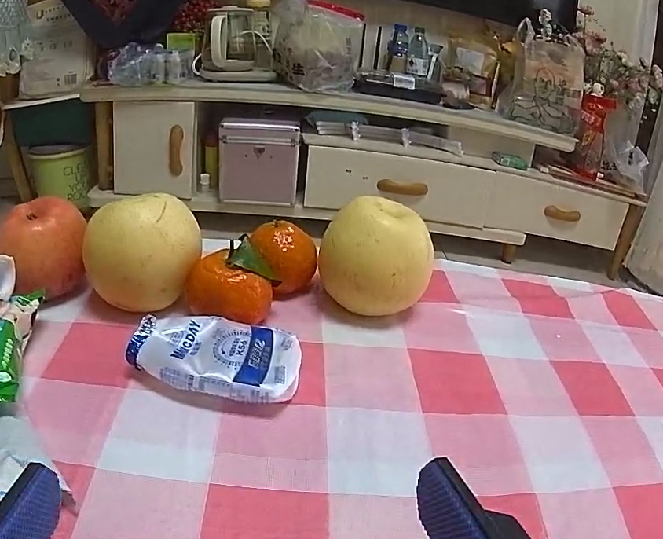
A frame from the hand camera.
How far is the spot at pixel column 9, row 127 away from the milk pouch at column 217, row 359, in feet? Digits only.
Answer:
4.9
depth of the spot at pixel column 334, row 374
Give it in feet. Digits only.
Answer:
0.9
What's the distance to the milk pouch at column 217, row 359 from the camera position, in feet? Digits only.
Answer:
0.8
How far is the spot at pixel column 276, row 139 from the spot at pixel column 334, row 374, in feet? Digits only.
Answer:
3.5
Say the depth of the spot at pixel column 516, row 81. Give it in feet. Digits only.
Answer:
4.4
